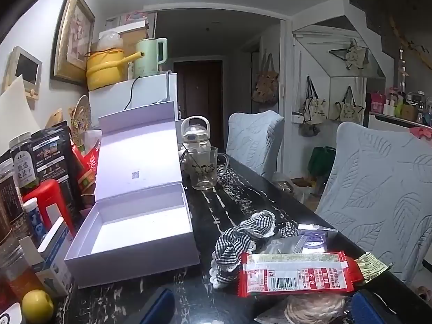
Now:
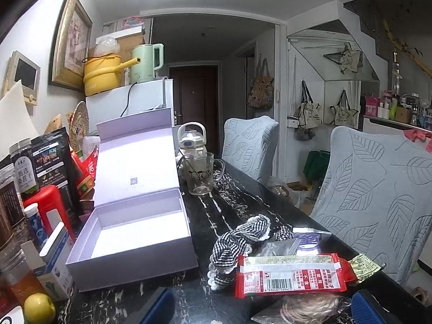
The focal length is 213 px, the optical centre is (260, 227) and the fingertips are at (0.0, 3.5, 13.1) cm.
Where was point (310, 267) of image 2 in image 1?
[316, 266]
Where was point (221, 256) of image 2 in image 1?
[223, 253]
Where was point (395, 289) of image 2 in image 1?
[402, 290]
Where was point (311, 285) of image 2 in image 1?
[317, 285]
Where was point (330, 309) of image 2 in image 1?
[337, 310]
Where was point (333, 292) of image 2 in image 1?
[340, 292]
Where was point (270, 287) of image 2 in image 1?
[274, 286]
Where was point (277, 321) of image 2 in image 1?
[282, 322]
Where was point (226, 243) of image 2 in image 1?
[230, 239]
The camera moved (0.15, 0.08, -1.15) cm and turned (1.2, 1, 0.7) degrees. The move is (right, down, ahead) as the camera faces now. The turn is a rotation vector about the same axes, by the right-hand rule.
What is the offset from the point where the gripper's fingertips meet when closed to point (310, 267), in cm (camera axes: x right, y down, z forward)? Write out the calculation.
Match in image 1: (316, 266)
Lens distortion: small
With the camera's turn undone = (316, 266) rotated by (-1.2, -1, -0.7) degrees = (313, 270)
Parallax in x = 313 - 310 = 3 px, too small to triangulate
Depth by eye ≈ 26.1 cm
Right of the camera ≈ 6.4 cm
Down from the camera ≈ 5.1 cm
From the fingertips = (right, down, depth) - fingertips = (6.4, 5.1, 26.1) - (0.0, 3.5, 13.1) = (6.4, 1.6, 13.0) cm
Would the fingertips close on that exact spot? no
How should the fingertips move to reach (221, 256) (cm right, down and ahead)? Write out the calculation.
Match in image 1: (223, 253)
Lens distortion: small
With the camera's turn undone = (223, 253) rotated by (-1.2, -1, -0.7) degrees = (219, 258)
Parallax in x = 219 - 221 = -2 px, too small to triangulate
Depth by eye ≈ 28.0 cm
Right of the camera ≈ -5.3 cm
Down from the camera ≈ 3.9 cm
From the fingertips = (right, down, depth) - fingertips = (-5.3, 3.9, 28.0) - (0.0, 3.5, 13.1) = (-5.3, 0.4, 14.9) cm
Would the fingertips close on that exact spot? no
